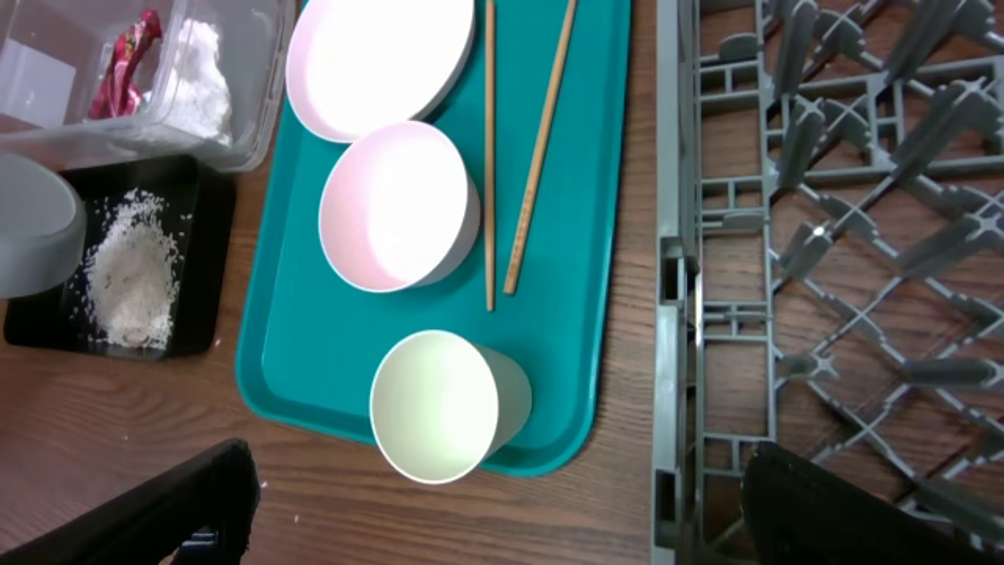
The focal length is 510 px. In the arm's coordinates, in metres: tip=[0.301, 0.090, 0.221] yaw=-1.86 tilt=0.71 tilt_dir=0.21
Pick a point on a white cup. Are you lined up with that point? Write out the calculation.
White cup: pixel (451, 397)
Going straight down, the gripper lands at: (644, 403)
Error right in the image: about -0.097 m
Error up in the image: about 0.003 m
Image right, in the arm's axes = (cos(yaw), sin(yaw)) = (cos(-1.86), sin(-1.86)) = (-0.285, -0.958)
Image up, in the arm's axes = (-sin(yaw), cos(yaw)) = (0.958, -0.285)
Move = error right * image right + error up * image up = -0.097 * (-0.285, -0.958) + 0.003 * (0.958, -0.285) = (0.031, 0.092) m
New position = tip + move = (0.301, 0.090) + (0.031, 0.092) = (0.332, 0.182) m
Length of the move = sqrt(0.031^2 + 0.092^2) = 0.097 m
Lined up (within 0.02 m)? 0.097 >= 0.02, so no
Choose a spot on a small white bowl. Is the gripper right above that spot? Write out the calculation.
Small white bowl: pixel (378, 49)
Going straight down, the gripper lands at: (644, 403)
Error right in the image: about -0.208 m
Error up in the image: about 0.288 m
Image right, in the arm's axes = (cos(yaw), sin(yaw)) = (cos(-1.86), sin(-1.86)) = (-0.285, -0.958)
Image up, in the arm's axes = (-sin(yaw), cos(yaw)) = (0.958, -0.285)
Move = error right * image right + error up * image up = -0.208 * (-0.285, -0.958) + 0.288 * (0.958, -0.285) = (0.335, 0.117) m
New position = tip + move = (0.301, 0.090) + (0.335, 0.117) = (0.636, 0.207) m
Length of the move = sqrt(0.335^2 + 0.117^2) = 0.355 m
Lined up (within 0.02 m)? 0.355 >= 0.02, so no
